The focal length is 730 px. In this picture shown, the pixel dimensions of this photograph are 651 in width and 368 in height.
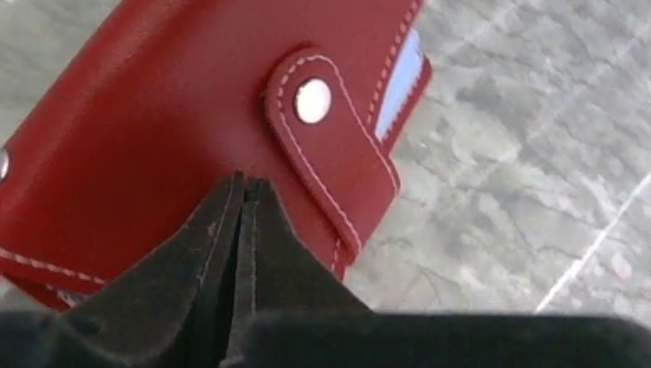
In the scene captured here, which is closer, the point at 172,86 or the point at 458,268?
the point at 172,86

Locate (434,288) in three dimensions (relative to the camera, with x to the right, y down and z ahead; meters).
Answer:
(0.028, 0.026, 0.196)

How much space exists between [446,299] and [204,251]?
0.356ft

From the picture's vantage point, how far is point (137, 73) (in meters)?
0.125

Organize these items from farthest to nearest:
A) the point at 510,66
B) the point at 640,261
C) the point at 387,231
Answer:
the point at 640,261, the point at 510,66, the point at 387,231

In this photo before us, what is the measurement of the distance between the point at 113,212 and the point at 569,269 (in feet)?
0.472

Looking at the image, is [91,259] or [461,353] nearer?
[461,353]

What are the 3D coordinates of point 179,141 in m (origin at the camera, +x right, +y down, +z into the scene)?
(-0.028, -0.008, 0.136)

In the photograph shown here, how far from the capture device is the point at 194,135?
0.138 m

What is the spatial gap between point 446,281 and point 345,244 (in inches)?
1.73

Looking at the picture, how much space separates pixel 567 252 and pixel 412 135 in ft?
0.215

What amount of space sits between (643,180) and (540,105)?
0.051 meters

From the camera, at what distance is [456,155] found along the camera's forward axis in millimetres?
203

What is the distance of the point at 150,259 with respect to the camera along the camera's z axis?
0.099 m

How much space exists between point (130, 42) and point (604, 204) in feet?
0.547

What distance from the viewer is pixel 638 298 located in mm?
240

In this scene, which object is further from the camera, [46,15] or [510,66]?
[510,66]

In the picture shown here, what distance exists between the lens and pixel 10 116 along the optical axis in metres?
0.140

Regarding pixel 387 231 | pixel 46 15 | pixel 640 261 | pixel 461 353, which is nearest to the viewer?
pixel 461 353

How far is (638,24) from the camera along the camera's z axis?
251 millimetres

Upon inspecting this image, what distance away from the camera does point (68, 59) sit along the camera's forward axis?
0.479ft

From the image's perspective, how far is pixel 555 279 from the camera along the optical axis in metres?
0.221

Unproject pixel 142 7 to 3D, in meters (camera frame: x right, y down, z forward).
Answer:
(-0.032, -0.031, 0.124)
